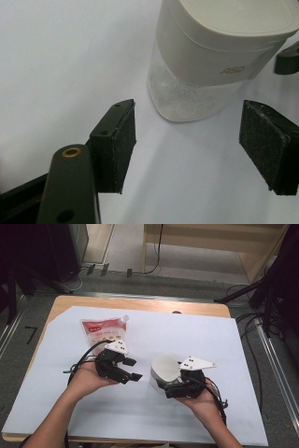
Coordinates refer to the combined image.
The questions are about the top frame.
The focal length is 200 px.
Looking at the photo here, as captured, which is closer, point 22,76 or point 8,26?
point 22,76

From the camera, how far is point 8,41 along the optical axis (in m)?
0.224

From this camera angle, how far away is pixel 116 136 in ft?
0.246

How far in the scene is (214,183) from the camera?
18.0cm

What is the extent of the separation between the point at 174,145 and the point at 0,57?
19.2 centimetres

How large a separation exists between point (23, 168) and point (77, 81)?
91mm

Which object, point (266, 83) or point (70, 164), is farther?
point (266, 83)

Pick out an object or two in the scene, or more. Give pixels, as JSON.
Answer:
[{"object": "container", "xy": [204, 60]}]

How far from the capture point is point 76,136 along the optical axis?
18.5 cm

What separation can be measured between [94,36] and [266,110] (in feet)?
0.694

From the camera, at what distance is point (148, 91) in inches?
8.49

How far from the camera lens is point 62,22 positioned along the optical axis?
24.6cm

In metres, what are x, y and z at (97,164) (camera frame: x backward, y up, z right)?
(-0.074, -0.019, -0.018)

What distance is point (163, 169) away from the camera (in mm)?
180

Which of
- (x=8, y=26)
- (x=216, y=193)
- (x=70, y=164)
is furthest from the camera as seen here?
(x=8, y=26)

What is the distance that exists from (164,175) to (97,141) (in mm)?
120

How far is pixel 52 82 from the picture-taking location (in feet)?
0.681

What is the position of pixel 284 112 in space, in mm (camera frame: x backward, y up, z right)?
(-226, -1, 160)
